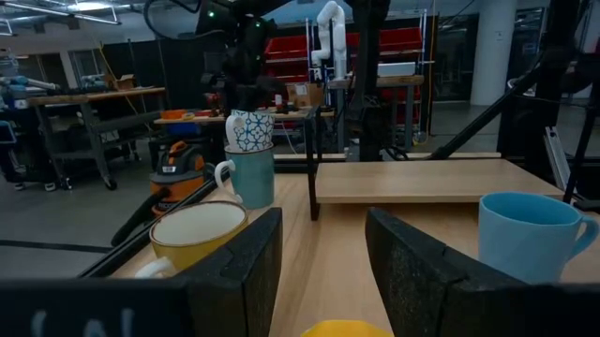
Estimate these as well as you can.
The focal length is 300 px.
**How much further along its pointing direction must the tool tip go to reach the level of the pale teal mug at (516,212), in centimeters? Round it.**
23 centimeters

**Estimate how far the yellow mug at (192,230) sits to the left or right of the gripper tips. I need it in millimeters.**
116 millimeters left

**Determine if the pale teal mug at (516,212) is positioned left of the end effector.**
no

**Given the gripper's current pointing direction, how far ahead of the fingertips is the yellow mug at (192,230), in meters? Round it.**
0.16 meters

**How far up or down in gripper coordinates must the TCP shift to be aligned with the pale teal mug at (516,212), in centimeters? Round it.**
11 centimeters down

